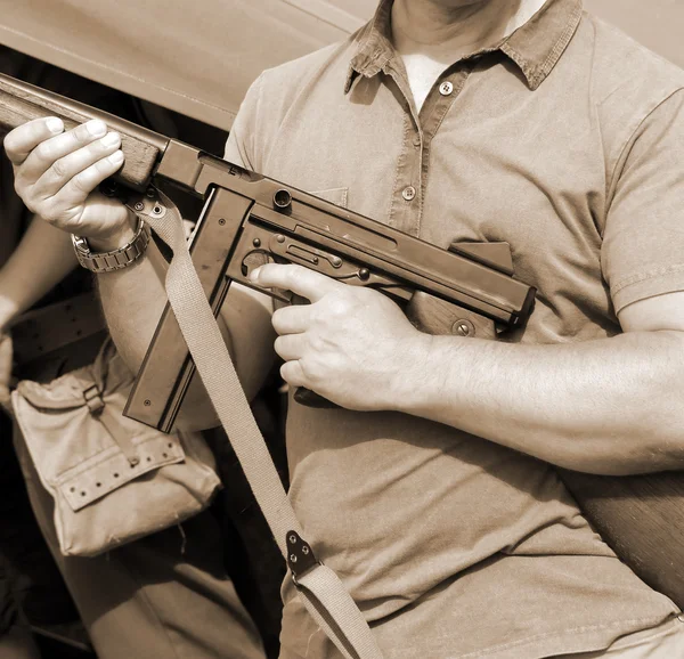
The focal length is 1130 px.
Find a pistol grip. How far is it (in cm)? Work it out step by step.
Pixel: (312, 399)
Edges: (294, 392), (339, 406)
Size in pixels = √((339 - 294)² + (406 - 392)²) = 47 px
Real size ≈ 3.5 cm
Distance = focal length × real size / size in pixels = 1130 × 3.5 / 47 = 84.1 cm
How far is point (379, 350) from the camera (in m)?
0.818
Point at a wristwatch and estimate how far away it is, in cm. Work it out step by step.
Pixel: (114, 254)
Edges: (79, 261), (148, 242)
Size in pixels = √((148 - 79)² + (261 - 242)²) = 72 px
Real size ≈ 5.7 cm
Distance = focal length × real size / size in pixels = 1130 × 5.7 / 72 = 89.5 cm
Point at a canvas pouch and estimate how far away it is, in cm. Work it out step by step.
Pixel: (110, 458)
Edges: (23, 381), (178, 522)
Size in pixels = √((178 - 23)² + (522 - 381)²) = 210 px
Real size ≈ 19.8 cm
Distance = focal length × real size / size in pixels = 1130 × 19.8 / 210 = 106.5 cm
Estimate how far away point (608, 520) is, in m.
0.816
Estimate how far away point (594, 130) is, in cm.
80.2
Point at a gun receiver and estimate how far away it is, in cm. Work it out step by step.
Pixel: (323, 250)
Edges: (196, 263), (531, 287)
Size in pixels = √((531 - 196)² + (287 - 263)²) = 336 px
Real size ≈ 25.4 cm
Distance = focal length × real size / size in pixels = 1130 × 25.4 / 336 = 85.4 cm
